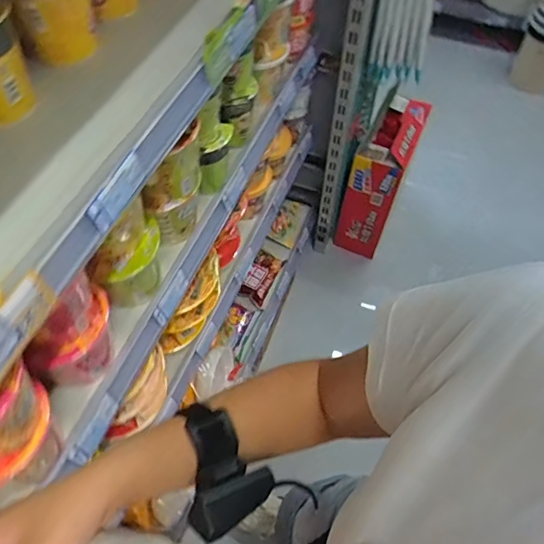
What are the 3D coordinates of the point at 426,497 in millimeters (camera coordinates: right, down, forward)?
(74, 108, 235)

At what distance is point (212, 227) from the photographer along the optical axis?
901mm

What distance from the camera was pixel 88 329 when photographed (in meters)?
0.620

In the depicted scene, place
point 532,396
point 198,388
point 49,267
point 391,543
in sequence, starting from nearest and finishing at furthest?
point 532,396 < point 391,543 < point 49,267 < point 198,388

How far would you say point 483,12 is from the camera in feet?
7.090

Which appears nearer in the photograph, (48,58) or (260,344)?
(48,58)

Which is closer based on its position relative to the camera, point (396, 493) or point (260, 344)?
point (396, 493)

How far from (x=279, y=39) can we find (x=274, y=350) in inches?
52.96

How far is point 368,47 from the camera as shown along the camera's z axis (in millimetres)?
1236

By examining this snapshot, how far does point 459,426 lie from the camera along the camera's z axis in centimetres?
22.5

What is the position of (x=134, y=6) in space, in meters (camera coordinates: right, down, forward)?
(-0.204, -0.394, 0.725)

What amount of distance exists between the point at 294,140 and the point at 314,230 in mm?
494

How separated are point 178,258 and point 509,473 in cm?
68.0

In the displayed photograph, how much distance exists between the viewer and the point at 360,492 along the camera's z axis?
281 mm

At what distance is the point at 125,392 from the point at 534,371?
25.28 inches

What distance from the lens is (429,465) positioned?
0.785 feet

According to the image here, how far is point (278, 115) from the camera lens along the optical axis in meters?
1.105

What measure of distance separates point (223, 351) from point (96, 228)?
2.440 feet

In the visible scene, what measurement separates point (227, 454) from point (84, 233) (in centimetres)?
26.6

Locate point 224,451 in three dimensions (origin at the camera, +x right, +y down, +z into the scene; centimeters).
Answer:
(-3.8, 14.3, 39.1)

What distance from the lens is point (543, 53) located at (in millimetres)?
2129

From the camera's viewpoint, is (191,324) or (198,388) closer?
(191,324)

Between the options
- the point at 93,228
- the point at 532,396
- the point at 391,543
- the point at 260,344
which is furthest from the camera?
the point at 260,344
